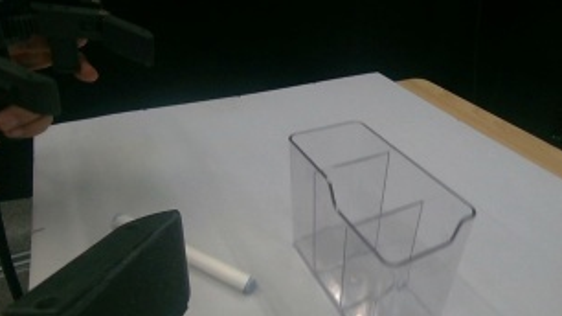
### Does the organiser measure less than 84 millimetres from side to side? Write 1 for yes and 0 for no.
0

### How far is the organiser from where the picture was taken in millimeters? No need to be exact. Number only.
253

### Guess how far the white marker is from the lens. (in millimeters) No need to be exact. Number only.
296

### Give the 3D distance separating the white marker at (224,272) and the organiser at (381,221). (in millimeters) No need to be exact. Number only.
125

